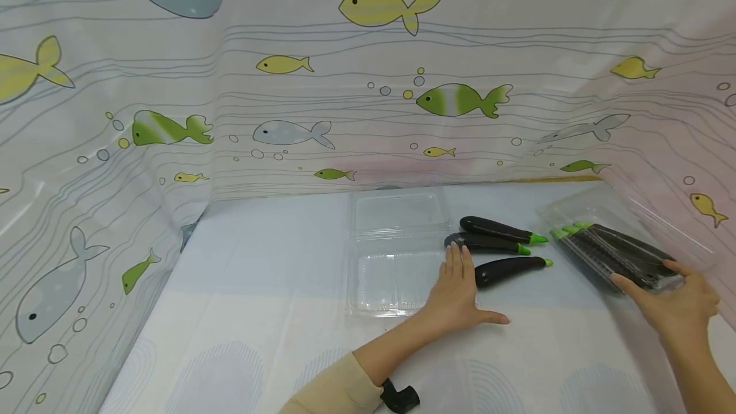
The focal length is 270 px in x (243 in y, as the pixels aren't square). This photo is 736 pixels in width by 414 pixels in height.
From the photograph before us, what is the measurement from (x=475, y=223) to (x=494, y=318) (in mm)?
223

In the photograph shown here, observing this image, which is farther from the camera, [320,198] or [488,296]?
[320,198]

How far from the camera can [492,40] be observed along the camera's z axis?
1.396 feet

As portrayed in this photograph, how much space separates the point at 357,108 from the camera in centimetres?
51.7

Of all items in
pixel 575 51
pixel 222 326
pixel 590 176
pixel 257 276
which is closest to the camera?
pixel 575 51

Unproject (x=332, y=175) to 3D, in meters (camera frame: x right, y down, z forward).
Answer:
(-0.098, -0.086, 0.657)

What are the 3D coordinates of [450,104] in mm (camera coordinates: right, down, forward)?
(146, -217, 511)

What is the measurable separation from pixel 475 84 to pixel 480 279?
15.41 inches

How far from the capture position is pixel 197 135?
1.594 feet

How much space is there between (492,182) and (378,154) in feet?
0.99

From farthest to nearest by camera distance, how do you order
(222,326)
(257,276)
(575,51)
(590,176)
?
(590,176) → (257,276) → (222,326) → (575,51)

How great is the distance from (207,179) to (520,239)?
661 millimetres

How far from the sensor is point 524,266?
50.5 centimetres

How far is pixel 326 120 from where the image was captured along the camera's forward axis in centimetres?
53.8

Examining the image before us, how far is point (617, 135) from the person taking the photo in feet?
1.84

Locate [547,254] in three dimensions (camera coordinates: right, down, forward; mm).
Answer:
(341, 104, 529)

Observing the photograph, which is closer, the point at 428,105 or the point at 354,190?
the point at 428,105

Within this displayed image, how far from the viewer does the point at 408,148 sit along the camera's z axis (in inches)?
23.13

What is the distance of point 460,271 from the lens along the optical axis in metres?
0.45

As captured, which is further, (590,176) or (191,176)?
(590,176)

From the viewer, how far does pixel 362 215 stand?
62.9cm

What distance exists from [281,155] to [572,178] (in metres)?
0.71

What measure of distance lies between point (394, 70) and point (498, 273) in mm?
440
